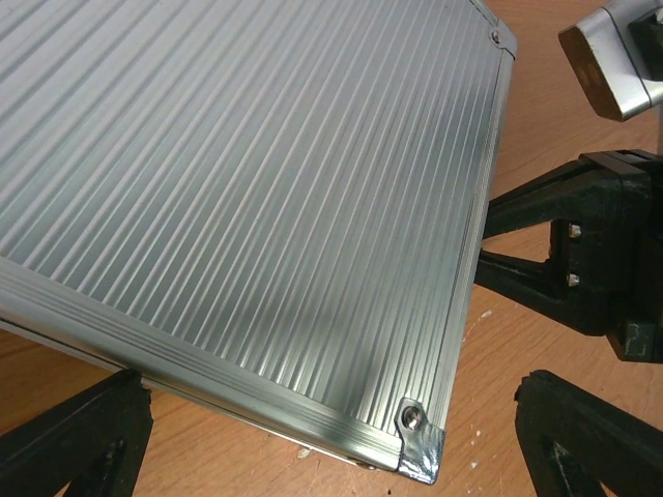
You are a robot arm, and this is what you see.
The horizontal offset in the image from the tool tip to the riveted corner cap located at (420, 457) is 23 millimeters right.
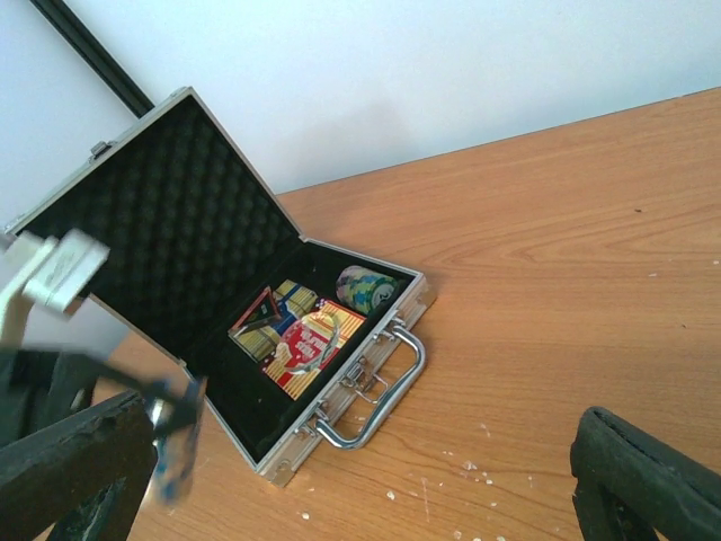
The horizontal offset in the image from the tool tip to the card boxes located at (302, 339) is 57 millimeters left.
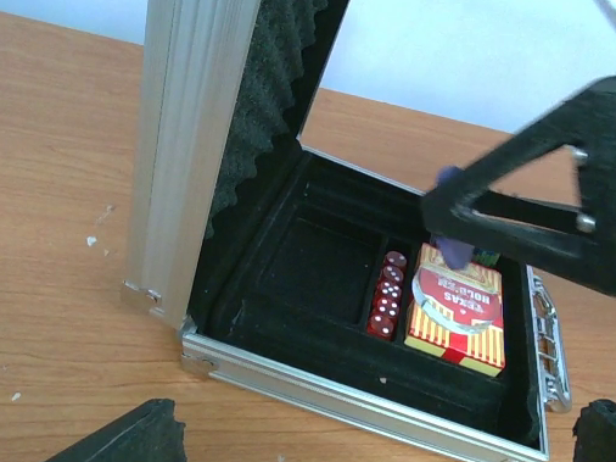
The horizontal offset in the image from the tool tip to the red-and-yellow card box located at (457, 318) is 51 millimeters right.
